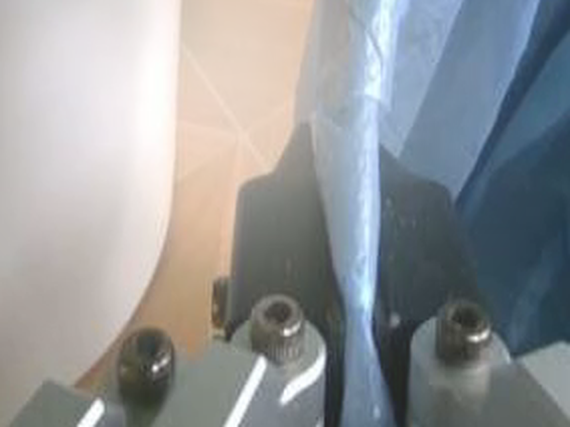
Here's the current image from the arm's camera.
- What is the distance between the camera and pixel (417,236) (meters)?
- 0.108 meters
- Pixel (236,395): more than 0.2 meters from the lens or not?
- Nope
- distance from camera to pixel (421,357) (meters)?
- 0.090 meters
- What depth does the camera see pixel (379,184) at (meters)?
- 0.116 meters
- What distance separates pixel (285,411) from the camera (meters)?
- 0.091 meters
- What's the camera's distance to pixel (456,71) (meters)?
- 0.187 meters
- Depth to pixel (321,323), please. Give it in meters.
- 0.099 meters
